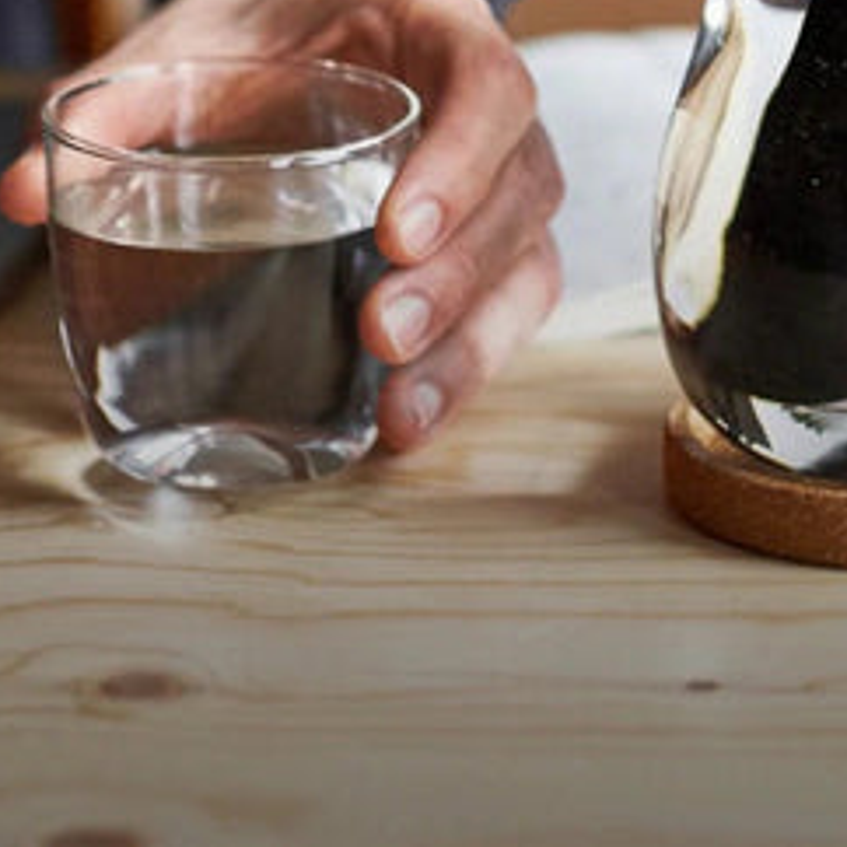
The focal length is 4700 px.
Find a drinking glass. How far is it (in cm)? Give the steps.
Position in the image: (222, 260)
Opposite edges: (215, 488), (232, 61)
Size in the image = √((232 − 215)² + (488 − 61)²) = 427 px
True size ≈ 9.6 cm
Distance = focal length × true size ÷ size in the image = 4700 × 9.6 ÷ 427 = 105.7 cm
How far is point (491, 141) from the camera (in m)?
1.09
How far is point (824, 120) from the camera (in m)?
1.00
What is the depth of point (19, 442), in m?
1.08
